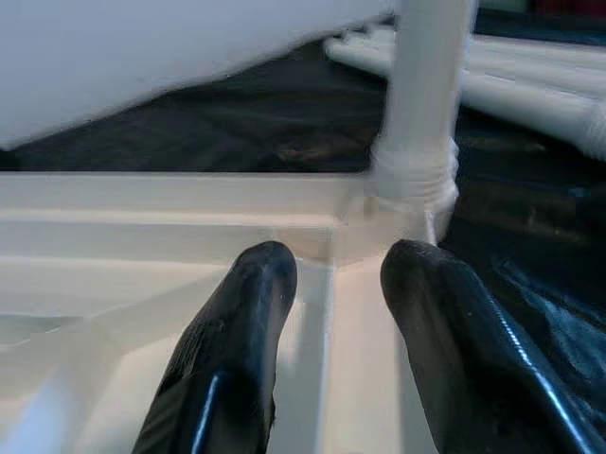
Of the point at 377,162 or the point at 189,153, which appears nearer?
the point at 377,162

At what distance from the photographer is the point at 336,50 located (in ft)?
1.751

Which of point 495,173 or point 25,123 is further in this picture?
point 25,123

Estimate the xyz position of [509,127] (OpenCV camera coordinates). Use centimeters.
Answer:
(17.9, -8.8, 33.6)

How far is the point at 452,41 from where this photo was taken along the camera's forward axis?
18.1 cm

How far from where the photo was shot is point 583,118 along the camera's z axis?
29.6cm

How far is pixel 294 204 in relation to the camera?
25.5 centimetres

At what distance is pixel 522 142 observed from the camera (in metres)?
0.315

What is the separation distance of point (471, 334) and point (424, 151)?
166 millimetres

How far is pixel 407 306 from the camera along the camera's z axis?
0.283 feet

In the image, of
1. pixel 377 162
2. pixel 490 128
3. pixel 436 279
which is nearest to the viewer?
pixel 436 279

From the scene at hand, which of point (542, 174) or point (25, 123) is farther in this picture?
point (25, 123)

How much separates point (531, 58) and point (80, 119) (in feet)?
1.690

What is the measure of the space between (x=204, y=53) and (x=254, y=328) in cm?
56.9

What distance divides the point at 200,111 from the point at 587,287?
40.3 cm

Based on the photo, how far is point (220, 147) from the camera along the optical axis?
380mm

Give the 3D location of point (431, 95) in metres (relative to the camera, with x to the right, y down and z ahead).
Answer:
(0.063, -0.067, 0.194)

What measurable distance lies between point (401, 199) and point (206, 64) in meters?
0.445

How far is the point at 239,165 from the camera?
35.1 centimetres

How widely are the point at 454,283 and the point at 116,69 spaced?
525mm

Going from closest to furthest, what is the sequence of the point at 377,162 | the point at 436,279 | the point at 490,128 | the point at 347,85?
the point at 436,279
the point at 377,162
the point at 490,128
the point at 347,85

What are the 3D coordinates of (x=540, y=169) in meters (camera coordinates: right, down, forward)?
(0.176, -0.043, 0.286)

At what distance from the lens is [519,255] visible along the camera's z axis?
23.1 centimetres
